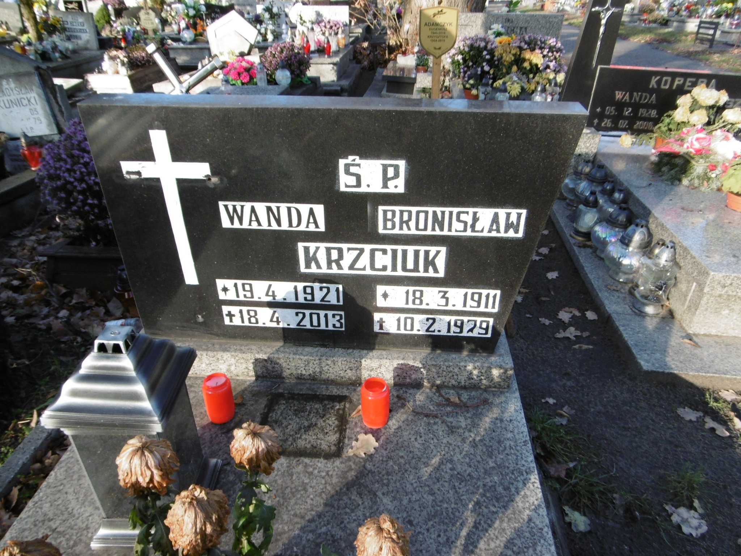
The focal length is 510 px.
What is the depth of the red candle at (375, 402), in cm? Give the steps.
Edge pixels: (375, 377), (375, 428)
Physical size ≈ 12.2 cm
Size in pixels = 428 - 377 = 51 px
Depth = focal length * physical size / size in pixels = 510 * 12.2 / 51 = 122.0 cm
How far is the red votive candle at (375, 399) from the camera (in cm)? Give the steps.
Edge pixels: (374, 377), (374, 428)
Physical size ≈ 12.2 cm
Size in pixels = 428 - 377 = 51 px
Depth = focal length * physical size / size in pixels = 510 * 12.2 / 51 = 122.0 cm
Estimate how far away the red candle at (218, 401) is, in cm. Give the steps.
Edge pixels: (213, 373), (223, 423)
Physical size ≈ 12.2 cm
Size in pixels = sqrt((223 - 213)^2 + (423 - 373)^2) = 51 px
Depth = focal length * physical size / size in pixels = 510 * 12.2 / 51 = 122.0 cm
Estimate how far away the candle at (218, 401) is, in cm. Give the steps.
Edge pixels: (213, 373), (223, 423)
Physical size ≈ 12.3 cm
Size in pixels = sqrt((223 - 213)^2 + (423 - 373)^2) = 51 px
Depth = focal length * physical size / size in pixels = 510 * 12.3 / 51 = 123.0 cm
